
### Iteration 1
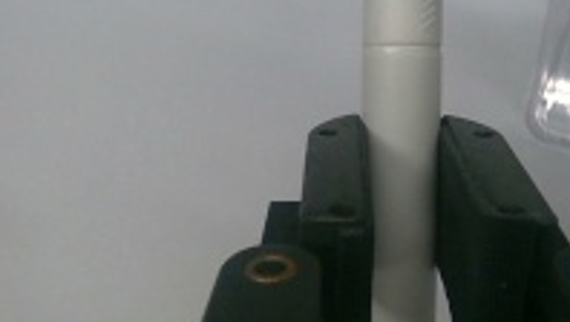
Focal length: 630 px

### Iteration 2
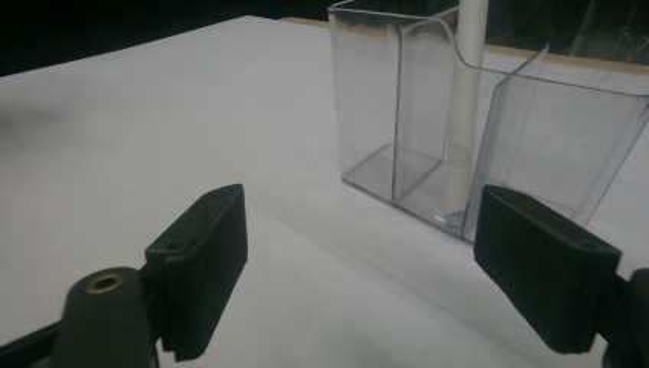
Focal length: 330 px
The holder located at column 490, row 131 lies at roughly 125 mm from the camera.
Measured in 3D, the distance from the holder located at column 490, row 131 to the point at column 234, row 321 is 128 mm.
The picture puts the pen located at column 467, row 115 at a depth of 130 mm.
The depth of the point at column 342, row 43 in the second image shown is 159 mm.
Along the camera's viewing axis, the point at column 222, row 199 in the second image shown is 83 mm out.
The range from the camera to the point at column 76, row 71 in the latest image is 449 mm.
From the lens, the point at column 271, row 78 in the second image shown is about 376 mm away.
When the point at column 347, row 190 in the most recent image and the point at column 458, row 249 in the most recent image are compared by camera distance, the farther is the point at column 347, row 190 in the most recent image.
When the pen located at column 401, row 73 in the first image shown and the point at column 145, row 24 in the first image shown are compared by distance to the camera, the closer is the pen located at column 401, row 73 in the first image shown.
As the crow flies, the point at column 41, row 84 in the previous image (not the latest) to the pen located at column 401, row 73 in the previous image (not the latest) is 205 mm.
